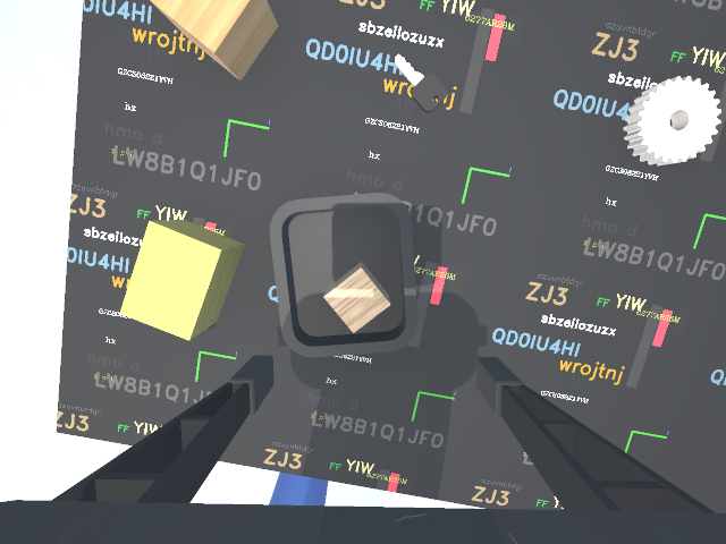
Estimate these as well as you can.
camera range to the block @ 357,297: 23.3 centimetres
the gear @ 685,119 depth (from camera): 23.7 centimetres
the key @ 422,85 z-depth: 24.1 centimetres
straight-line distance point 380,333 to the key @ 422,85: 17.4 centimetres
